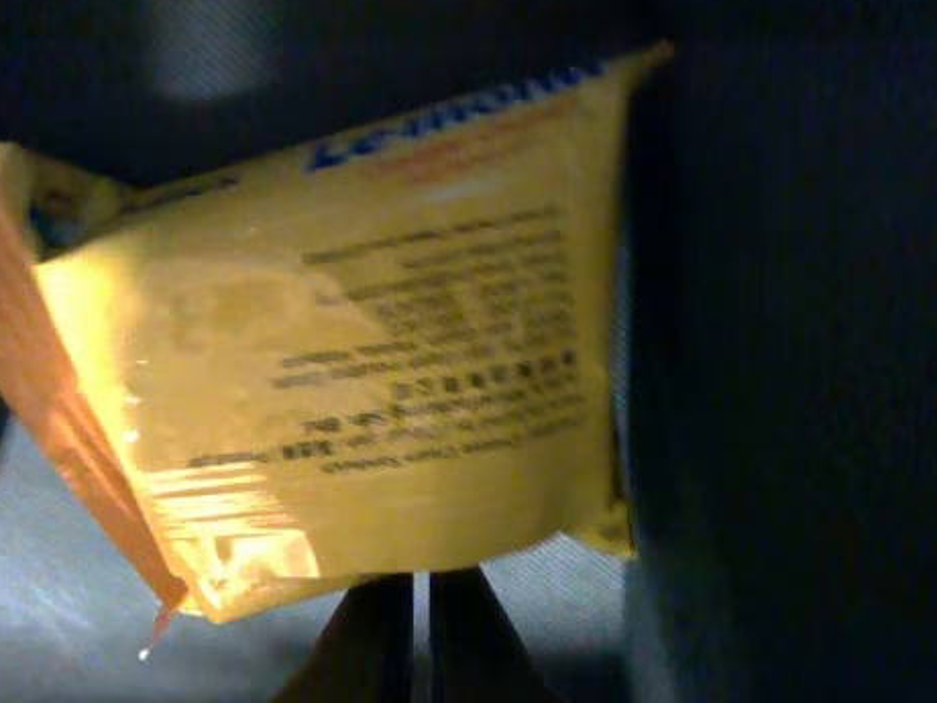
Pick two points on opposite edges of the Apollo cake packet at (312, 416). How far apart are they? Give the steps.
Actual size ≈ 4.4 cm
Opposite edges: (275, 153), (337, 587)
Apparent size = √((337 - 275)² + (587 - 153)²) = 438 px
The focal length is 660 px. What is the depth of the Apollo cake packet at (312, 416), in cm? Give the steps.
Depth = focal length × actual size / apparent size = 660 × 4.4 / 438 = 6.6 cm
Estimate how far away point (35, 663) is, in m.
0.111
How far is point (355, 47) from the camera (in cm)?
7.9
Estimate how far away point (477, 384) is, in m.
0.061
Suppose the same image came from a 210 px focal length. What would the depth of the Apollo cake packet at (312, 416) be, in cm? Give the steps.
Depth = focal length × actual size / apparent size = 210 × 4.4 / 438 = 2.1 cm
